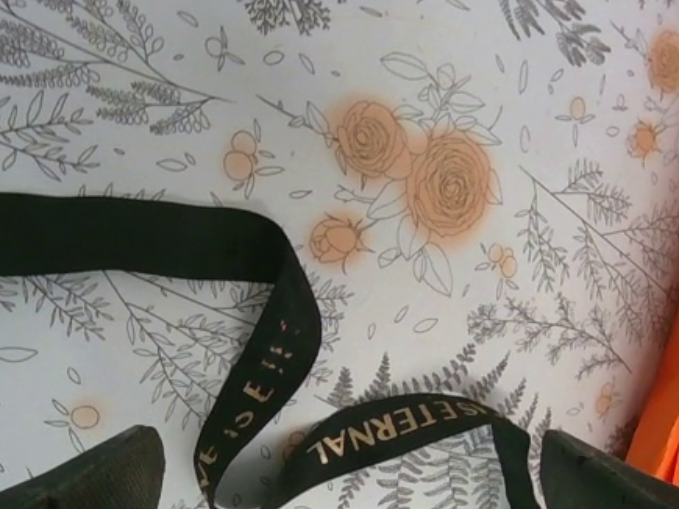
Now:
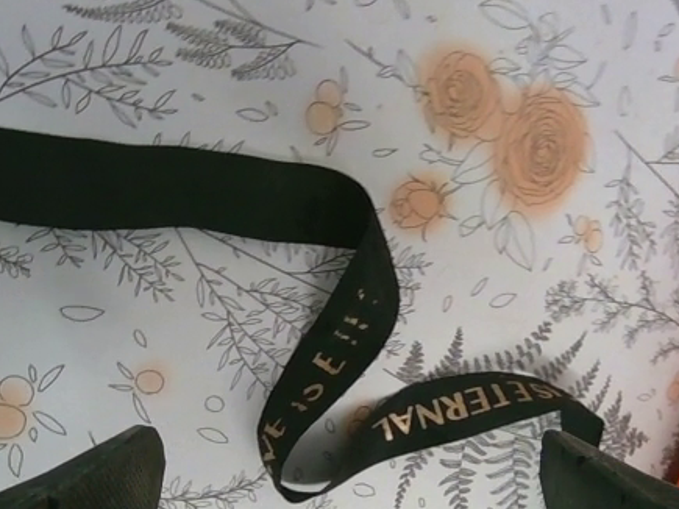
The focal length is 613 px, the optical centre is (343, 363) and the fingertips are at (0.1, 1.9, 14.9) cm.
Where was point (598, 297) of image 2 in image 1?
[518, 318]
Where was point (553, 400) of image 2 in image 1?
[480, 417]
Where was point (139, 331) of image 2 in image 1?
[73, 369]
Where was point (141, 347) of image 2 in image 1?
[75, 384]
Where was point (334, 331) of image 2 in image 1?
[261, 361]
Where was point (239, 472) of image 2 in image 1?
[178, 501]
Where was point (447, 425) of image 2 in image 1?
[378, 445]
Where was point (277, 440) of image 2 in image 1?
[210, 466]
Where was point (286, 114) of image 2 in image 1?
[204, 163]
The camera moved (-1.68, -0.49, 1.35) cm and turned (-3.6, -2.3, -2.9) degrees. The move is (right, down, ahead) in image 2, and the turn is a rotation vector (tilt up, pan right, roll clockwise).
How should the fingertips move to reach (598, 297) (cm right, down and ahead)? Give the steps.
In image 1: (518, 318)
Lens distortion: small
Without the rotation = (518, 318) rotated by (3.6, 2.3, 2.9) degrees = (549, 288)
Disparity in x = 549 − 598 = -49 px
Pixels from centre = 549 − 343 = 206 px
Depth = (focal length × move right − pixels from centre × move ahead) ÷ disparity = (613 × (-1.68) − 206 × 1.35) ÷ (-49) = (-1029.84 − 278.1) ÷ (-49) = -1307.94 ÷ (-49) = 26.7 cm
Right of the camera = (x − centre x) × depth ÷ focal length = (598 − 343) × 26.7 ÷ 613 = 11.1 cm
Down from the camera = (y − centre y) × depth ÷ focal length = (297 − 363) × 26.7 ÷ 613 = -2.9 cm
From the fingertips = (right, down, depth) − fingertips = (11.1, -2.9, 26.7) − (0.1, 1.9, 14.9) = (11.0, -4.8, 11.8) cm
Would closing now pinch that exact spot? no
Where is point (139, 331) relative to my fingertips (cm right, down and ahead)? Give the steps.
In image 1: (73, 369)
Lens distortion: small
Without the rotation = (73, 369) rotated by (3.6, 2.3, 2.9) degrees = (102, 318)
Disparity in x = 102 − 139 = -37 px
Pixels from centre = 102 − 343 = -241 px
Depth = (focal length × move right − pixels from centre × move ahead) ÷ disparity = (613 × (-1.68) − (-241) × 1.35) ÷ (-37) = (-1029.84 − (-325.35)) ÷ (-37) = -704.49 ÷ (-37) = 19.0 cm
Right of the camera = (x − centre x) × depth ÷ focal length = (139 − 343) × 19.0 ÷ 613 = -6.3 cm
Down from the camera = (y − centre y) × depth ÷ focal length = (331 − 363) × 19.0 ÷ 613 = -1.0 cm
From the fingertips = (right, down, depth) − fingertips = (-6.3, -1.0, 19.0) − (0.1, 1.9, 14.9) = (-6.4, -2.9, 4.1) cm
Would closing now pinch that exact spot? no
